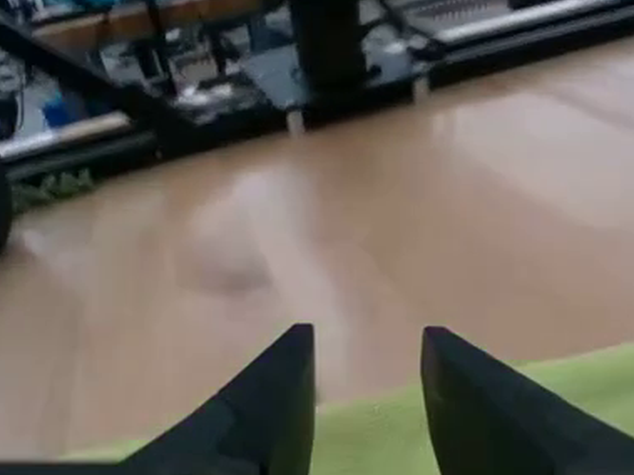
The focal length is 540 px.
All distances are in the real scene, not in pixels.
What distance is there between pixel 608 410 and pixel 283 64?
42.4 centimetres

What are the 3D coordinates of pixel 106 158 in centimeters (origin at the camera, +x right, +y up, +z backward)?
(-16.4, 6.2, -42.8)

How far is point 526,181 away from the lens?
30.8cm

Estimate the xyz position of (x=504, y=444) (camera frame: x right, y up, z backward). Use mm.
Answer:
(23, -26, -65)

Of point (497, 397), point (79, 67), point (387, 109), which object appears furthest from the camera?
point (387, 109)

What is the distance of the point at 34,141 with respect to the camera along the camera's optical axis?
445 mm

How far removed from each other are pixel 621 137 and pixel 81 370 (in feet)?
1.088

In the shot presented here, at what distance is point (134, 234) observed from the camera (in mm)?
337

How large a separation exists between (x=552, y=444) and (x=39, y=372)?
234mm

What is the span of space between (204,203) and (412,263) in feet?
0.530

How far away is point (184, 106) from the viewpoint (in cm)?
45.7

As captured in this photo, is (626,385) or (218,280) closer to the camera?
(626,385)

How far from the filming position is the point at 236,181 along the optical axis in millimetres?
384

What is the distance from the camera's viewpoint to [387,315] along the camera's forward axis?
0.228m

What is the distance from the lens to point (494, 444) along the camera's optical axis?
68mm

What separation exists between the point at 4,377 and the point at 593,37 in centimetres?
53.9

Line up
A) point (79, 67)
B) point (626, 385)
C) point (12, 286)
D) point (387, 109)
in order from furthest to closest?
1. point (387, 109)
2. point (79, 67)
3. point (12, 286)
4. point (626, 385)

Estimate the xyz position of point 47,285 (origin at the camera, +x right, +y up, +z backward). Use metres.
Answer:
(-0.150, -0.027, -0.302)

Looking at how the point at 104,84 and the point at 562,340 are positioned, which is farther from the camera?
the point at 104,84

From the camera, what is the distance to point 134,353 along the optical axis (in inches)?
9.29

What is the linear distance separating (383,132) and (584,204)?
17.5cm

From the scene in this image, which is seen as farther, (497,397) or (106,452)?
(106,452)

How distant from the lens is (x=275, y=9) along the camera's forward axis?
43.1 cm
